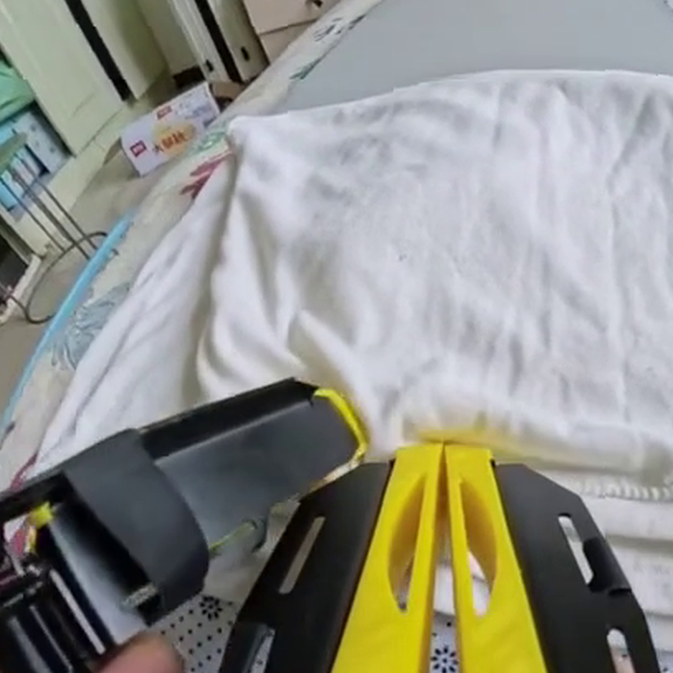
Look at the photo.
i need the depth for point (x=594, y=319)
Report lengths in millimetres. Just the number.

206

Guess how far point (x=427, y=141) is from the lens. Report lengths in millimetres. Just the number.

308

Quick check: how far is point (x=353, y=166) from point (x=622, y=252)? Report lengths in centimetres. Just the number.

18.7

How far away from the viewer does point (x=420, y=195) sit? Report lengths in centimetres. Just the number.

27.7

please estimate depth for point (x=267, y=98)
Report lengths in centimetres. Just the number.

60.9

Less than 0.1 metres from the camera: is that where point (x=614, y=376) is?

No.

